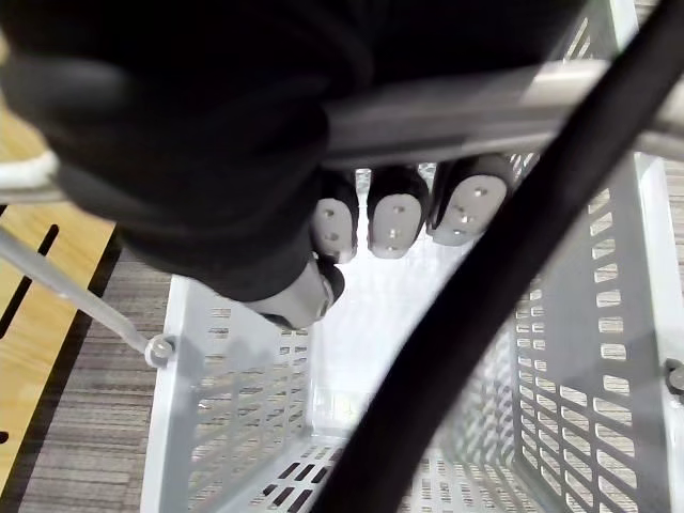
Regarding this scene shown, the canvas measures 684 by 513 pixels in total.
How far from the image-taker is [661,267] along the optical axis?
0.135 metres

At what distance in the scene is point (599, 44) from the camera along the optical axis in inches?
6.44

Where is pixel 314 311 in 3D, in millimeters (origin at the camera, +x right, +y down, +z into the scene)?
(-6, 14, 104)

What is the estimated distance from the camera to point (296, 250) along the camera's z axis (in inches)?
2.90

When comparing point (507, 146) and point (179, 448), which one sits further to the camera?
point (179, 448)

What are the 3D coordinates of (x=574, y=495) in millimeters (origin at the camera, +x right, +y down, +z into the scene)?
(157, 147, 208)

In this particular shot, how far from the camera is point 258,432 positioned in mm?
256

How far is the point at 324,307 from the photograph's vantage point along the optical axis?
0.354 feet

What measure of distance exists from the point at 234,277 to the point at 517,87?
0.213 ft

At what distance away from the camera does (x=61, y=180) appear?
0.051m

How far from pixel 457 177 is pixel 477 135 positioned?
0.058 feet

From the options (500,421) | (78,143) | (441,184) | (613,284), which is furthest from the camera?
(500,421)

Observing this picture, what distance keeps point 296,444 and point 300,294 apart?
28.3cm

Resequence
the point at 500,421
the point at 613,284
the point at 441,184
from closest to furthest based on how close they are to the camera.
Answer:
1. the point at 441,184
2. the point at 613,284
3. the point at 500,421

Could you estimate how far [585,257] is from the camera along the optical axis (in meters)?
0.184

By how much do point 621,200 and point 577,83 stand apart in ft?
0.450

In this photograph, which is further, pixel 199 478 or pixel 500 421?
pixel 500 421

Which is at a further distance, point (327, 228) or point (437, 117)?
point (327, 228)

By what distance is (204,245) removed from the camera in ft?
0.202

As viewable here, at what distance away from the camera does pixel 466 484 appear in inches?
10.55

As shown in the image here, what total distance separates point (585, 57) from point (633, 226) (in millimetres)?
99

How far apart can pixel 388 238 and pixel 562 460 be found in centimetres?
24.1

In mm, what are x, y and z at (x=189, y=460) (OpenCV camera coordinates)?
(-81, 107, 182)
